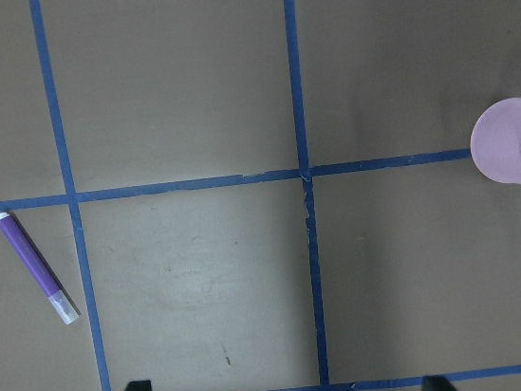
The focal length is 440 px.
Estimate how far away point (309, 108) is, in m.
0.43
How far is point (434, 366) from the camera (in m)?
0.48
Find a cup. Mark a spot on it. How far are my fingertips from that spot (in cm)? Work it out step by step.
Where the fingertips would meet: at (284, 387), depth ~ 16.0 cm
Cup: at (511, 133), depth ~ 35.6 cm
Ahead = object depth - fingertip depth = 35.6 - 16.0 = 19.6 cm
Right of the fingertips ~ 20.0 cm
Down from the fingertips ~ -13.6 cm
Straight-line distance = sqrt(ahead**2 + right**2 + down**2) = sqrt(19.6**2 + 20.0**2 + (-13.6)**2) = 31.1 cm
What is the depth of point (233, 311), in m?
0.47
